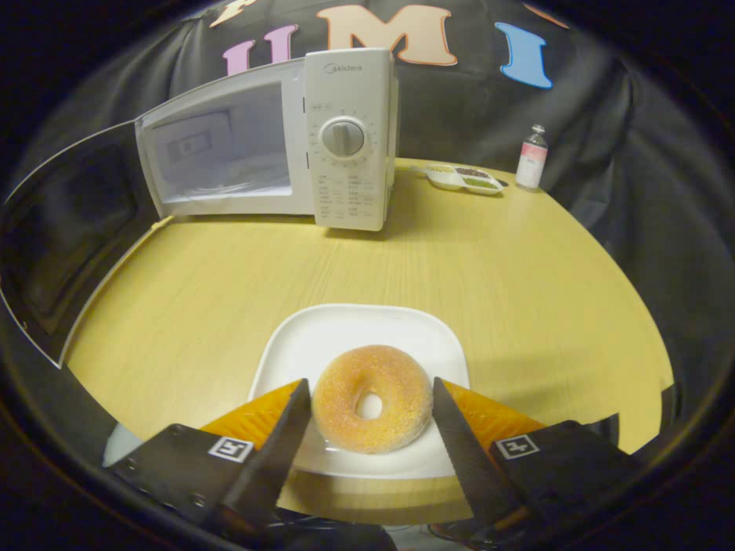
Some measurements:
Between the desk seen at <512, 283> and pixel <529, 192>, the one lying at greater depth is pixel <529, 192>.
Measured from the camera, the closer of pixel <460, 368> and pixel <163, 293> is pixel <460, 368>.
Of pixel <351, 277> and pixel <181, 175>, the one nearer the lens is pixel <351, 277>.
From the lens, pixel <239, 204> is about 34.0 cm away.
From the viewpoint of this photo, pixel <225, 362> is 17.7 cm away.
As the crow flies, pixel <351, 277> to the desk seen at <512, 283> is 17.6 cm.
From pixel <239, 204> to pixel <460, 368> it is 37.8 cm.
